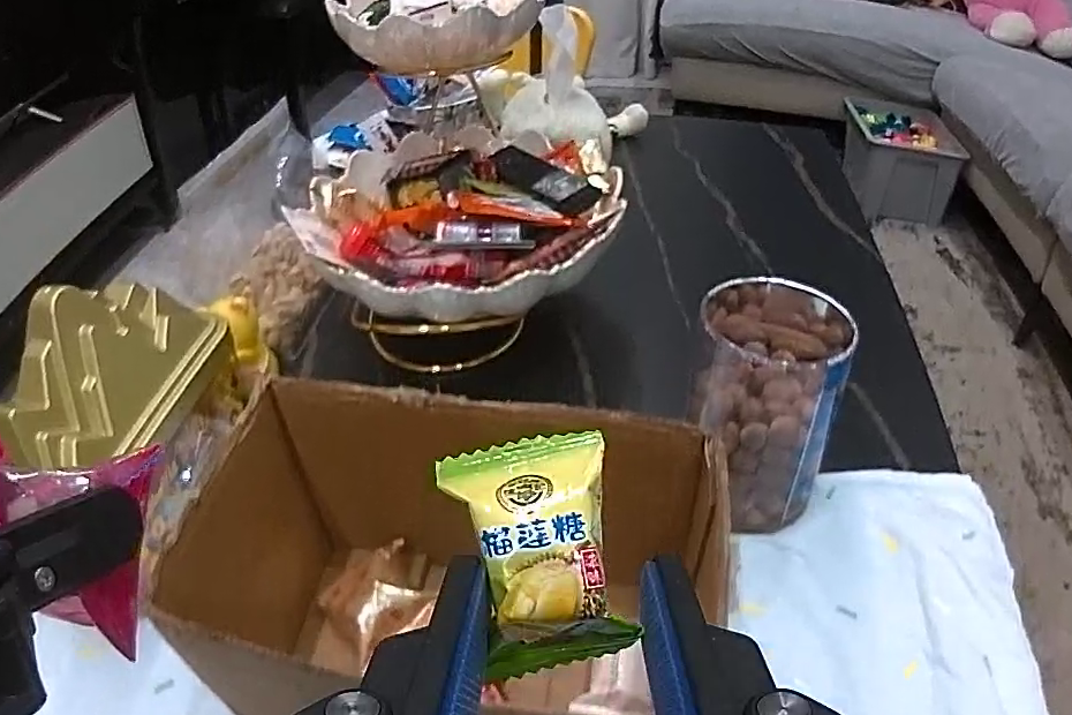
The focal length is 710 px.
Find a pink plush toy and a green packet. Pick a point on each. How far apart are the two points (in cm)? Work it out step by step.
Pink plush toy: pixel (1012, 2), depth ≈ 160.7 cm
Green packet: pixel (531, 493), depth ≈ 11.9 cm
Difference across the image ≈ 178.8 cm
Depth difference = 160.7 - 11.9 = 148.8 cm
Straight-line distance = √(difference across the image² + depth difference²) = √(178.8² + 148.8²) = 232.6 cm
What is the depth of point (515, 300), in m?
0.510
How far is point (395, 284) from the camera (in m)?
0.526
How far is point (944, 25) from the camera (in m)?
1.634
